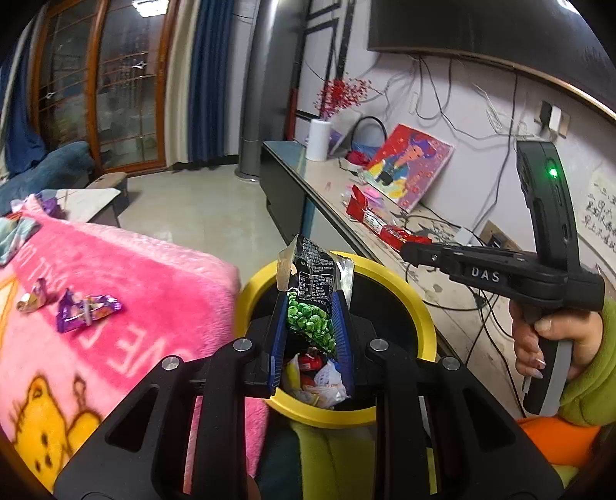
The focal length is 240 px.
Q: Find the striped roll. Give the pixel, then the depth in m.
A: not in this picture
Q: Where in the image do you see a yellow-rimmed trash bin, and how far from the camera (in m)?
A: <424, 319>, 0.299 m
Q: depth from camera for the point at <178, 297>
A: 0.219 m
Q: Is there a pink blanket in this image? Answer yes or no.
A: yes
